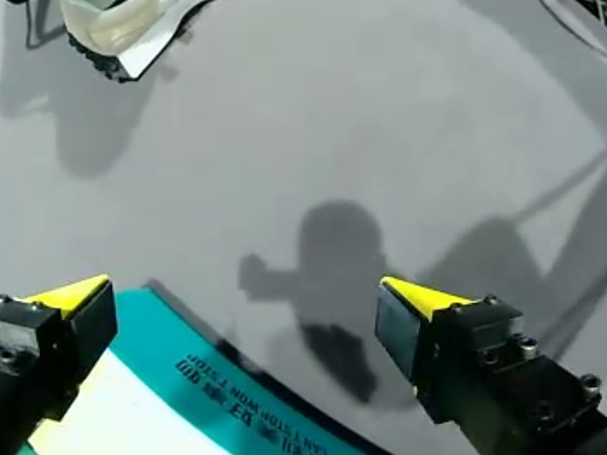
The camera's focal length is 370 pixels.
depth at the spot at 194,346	11.3 in
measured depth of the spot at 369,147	13.2 in
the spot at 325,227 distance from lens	13.0 in
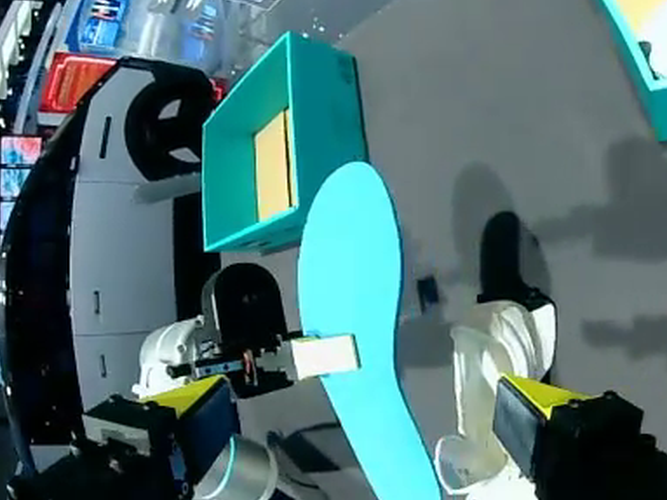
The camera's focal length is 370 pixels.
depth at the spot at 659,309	9.8 in
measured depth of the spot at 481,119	16.2 in
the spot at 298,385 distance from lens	28.8 in
